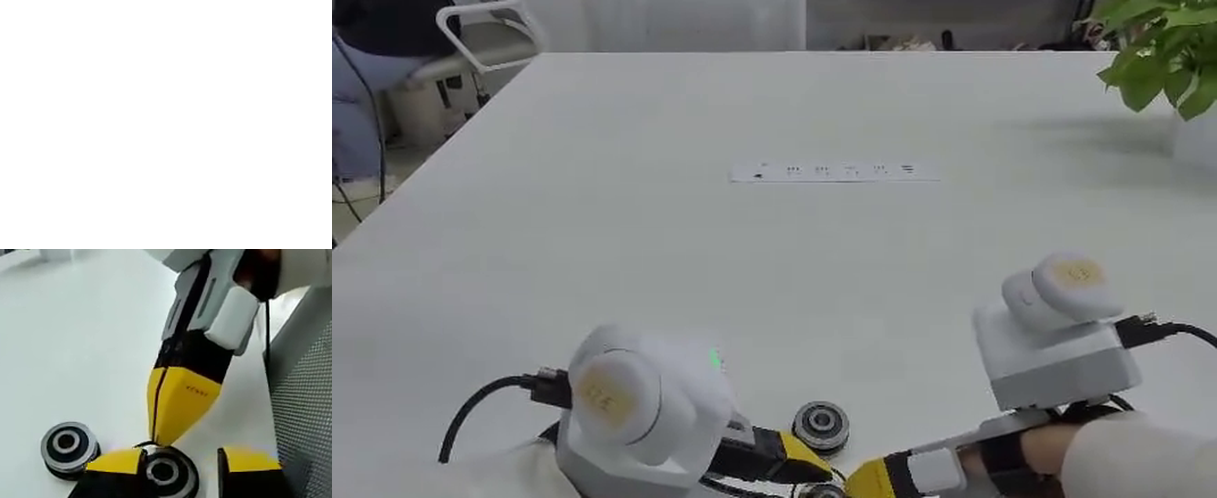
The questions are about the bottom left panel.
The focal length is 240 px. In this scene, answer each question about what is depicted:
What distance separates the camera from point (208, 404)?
13.0 cm

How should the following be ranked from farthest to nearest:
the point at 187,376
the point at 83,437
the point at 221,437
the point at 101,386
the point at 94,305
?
the point at 94,305 → the point at 101,386 → the point at 221,437 → the point at 83,437 → the point at 187,376

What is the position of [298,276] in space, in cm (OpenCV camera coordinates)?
(10.8, -7.7, 16.3)

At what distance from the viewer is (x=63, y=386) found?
0.744 feet

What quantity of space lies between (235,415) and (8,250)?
2.80 m

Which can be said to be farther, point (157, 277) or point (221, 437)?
point (157, 277)

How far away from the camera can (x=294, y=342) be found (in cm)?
24.2

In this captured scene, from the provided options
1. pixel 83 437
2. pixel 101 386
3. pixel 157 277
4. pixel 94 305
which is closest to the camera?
pixel 83 437

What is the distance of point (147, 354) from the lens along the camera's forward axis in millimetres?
269

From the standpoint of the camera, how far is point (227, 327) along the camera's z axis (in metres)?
0.12

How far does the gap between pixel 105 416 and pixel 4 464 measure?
0.325 ft

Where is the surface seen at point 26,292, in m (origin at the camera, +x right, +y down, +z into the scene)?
(-0.315, -0.165, 0.449)

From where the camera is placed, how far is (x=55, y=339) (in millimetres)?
295

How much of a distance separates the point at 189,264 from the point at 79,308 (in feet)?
0.86

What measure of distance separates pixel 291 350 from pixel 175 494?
20.1cm

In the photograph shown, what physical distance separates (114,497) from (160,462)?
0.240 ft

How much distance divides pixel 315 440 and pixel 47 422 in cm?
23.2

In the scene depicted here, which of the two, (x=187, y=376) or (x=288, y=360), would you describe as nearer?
(x=187, y=376)

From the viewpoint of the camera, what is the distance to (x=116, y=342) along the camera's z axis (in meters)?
0.29

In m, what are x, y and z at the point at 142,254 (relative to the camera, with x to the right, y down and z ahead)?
(-0.081, -0.369, 0.692)

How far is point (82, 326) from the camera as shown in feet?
1.05

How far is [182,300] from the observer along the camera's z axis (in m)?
0.17
